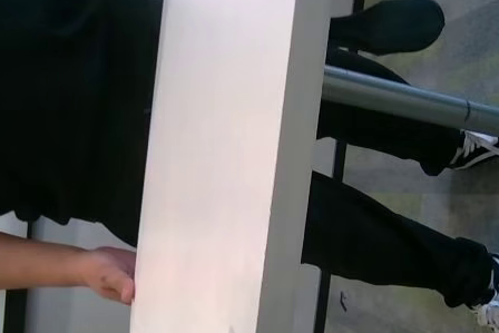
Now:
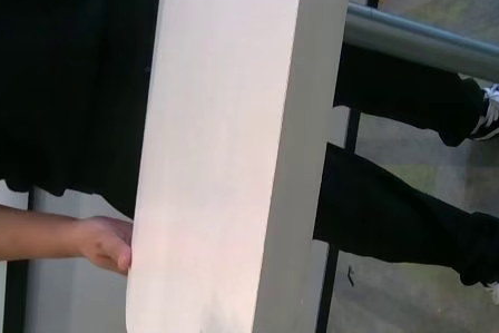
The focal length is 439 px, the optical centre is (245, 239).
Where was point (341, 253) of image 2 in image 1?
[333, 278]
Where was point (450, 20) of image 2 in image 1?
[427, 58]
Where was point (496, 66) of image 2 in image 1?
[460, 115]
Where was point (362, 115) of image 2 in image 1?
[348, 146]
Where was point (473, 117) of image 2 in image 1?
[451, 148]
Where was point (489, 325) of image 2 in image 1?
out of view
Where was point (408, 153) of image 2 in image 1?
[393, 181]
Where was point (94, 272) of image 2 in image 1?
[91, 304]
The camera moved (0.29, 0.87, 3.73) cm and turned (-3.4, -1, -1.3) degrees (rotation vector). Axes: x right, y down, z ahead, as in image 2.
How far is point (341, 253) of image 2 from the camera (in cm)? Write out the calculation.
In image 1: (333, 278)
Lens distortion: small
With the camera's turn undone = (333, 278) rotated by (3.4, 1, 1.3) degrees = (340, 254)
Disparity in x = 340 − 341 = -1 px, too small to triangulate
Estimated depth ≈ 156.4 cm
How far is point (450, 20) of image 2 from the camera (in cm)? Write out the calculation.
In image 1: (427, 58)
Lens distortion: small
With the camera's turn undone = (427, 58) rotated by (3.4, 1, 1.3) degrees = (446, 30)
Disparity in y = 30 − 20 = 10 px
Pixels from centre = 30 − 239 = -209 px
Depth = (focal length × move down − pixels from centre × move ahead) / disparity = (439 × 0.87 − (-209) × 3.73) / 10 = (381.93 − (-779.57)) / 10 = 1161.5 / 10 = 116.2 cm
